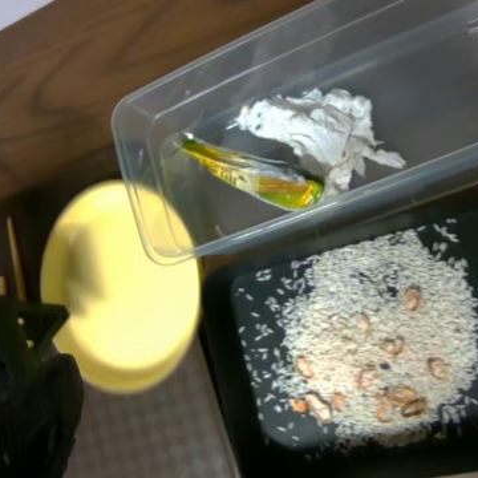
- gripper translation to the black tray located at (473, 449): Right 14 centimetres; down 21 centimetres; forward 16 centimetres.
